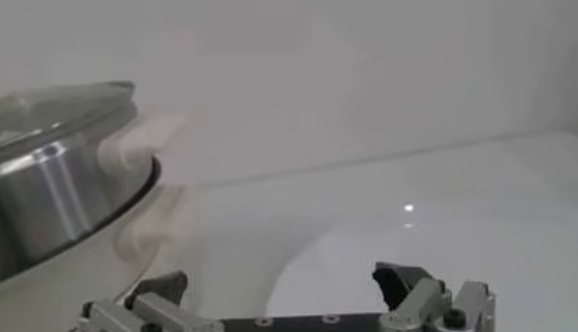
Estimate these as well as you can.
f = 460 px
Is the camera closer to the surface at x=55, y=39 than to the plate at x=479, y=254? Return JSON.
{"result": false}

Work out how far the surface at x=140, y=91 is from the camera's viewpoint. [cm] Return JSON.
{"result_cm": 68.3}

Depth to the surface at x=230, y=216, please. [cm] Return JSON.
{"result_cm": 63.2}

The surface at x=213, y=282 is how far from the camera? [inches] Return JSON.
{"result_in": 19.0}

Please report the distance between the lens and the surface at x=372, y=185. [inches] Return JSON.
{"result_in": 25.1}

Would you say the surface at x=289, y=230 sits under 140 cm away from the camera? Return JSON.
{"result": true}

